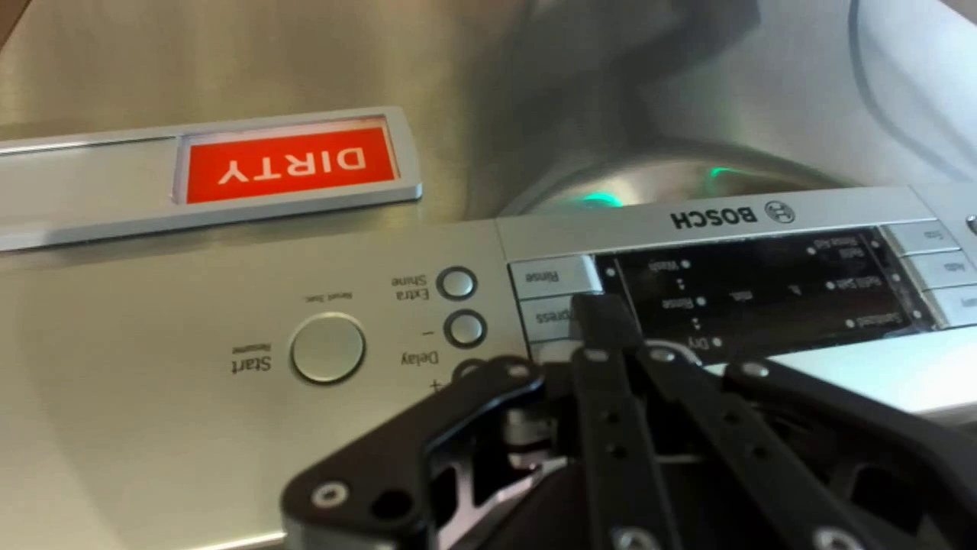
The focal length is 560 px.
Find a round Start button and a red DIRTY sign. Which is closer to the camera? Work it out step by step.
Round Start button: pixel (327, 349), depth ≈ 16.2 cm
Red DIRTY sign: pixel (290, 162), depth ≈ 21.0 cm
Comparison: 16.2 < 21.0
Closer: round Start button
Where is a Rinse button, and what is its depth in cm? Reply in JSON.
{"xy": [556, 276], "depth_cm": 18.4}
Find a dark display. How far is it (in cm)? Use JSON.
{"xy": [771, 286], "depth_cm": 19.5}
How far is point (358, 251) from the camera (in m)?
0.181
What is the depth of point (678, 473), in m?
0.093
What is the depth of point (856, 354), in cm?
18.5
